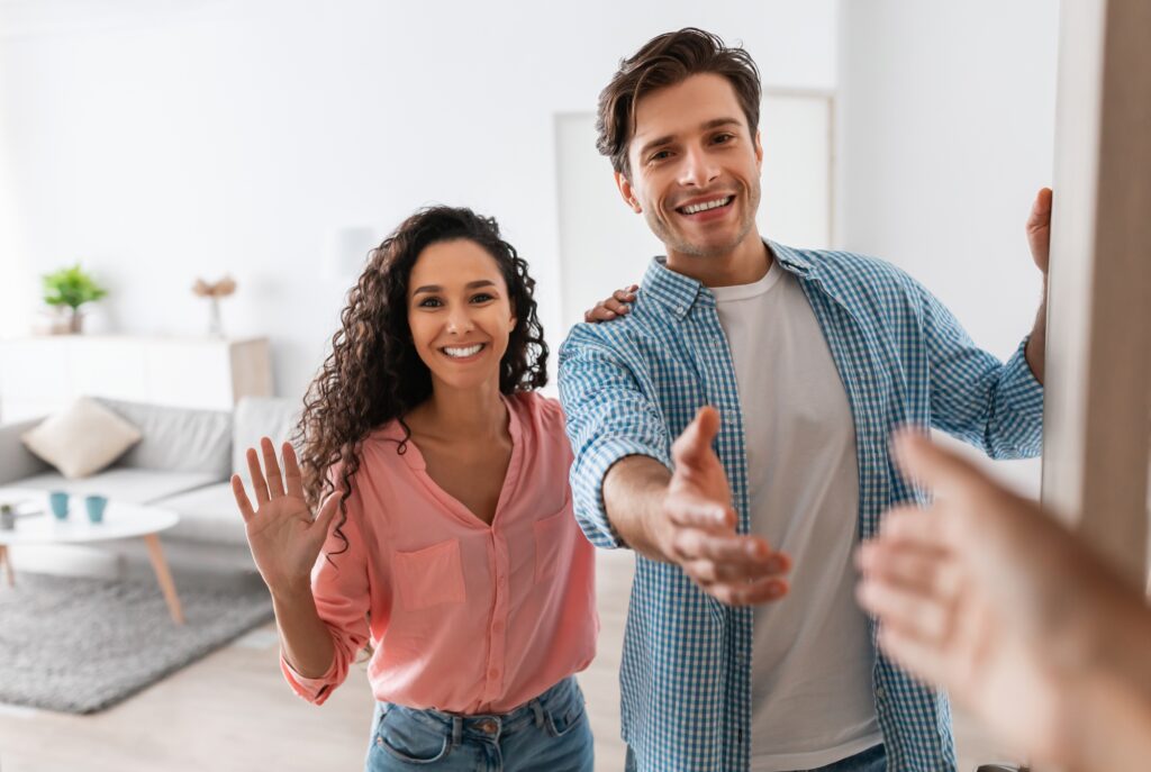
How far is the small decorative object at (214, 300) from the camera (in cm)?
556.6
